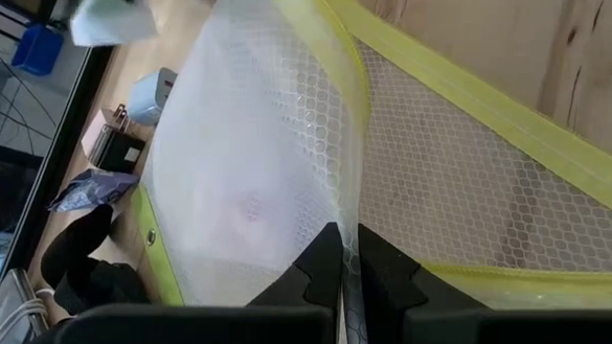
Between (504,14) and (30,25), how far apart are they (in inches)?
183.08

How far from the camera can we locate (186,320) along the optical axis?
0.03m

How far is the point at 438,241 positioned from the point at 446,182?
0.03m

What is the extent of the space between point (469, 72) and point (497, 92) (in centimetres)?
1.9

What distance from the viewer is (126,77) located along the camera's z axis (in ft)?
1.35

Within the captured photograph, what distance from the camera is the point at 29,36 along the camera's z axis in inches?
136.32

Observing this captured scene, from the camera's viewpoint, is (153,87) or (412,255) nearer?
(412,255)

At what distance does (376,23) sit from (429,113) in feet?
0.25

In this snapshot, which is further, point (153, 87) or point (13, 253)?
point (13, 253)

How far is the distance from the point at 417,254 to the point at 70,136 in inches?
18.01

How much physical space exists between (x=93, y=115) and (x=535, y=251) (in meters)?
0.48

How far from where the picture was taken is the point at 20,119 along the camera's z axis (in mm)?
2435

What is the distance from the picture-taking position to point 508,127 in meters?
0.15

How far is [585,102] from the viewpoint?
13.6 cm

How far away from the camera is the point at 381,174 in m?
0.18

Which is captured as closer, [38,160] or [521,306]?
[521,306]

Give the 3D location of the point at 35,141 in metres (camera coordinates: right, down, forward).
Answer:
(-1.920, -0.214, 2.433)

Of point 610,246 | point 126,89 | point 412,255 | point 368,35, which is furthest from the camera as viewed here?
point 126,89

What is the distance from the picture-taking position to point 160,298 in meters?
0.26

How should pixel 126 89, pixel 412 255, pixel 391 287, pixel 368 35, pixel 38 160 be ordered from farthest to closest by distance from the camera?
pixel 38 160, pixel 126 89, pixel 368 35, pixel 412 255, pixel 391 287

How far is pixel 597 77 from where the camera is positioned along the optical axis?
0.14 meters

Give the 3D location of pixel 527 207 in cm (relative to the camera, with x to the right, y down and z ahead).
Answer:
(9.2, 1.5, 13.7)

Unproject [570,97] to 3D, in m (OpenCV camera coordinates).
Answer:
(0.112, -0.031, 0.140)
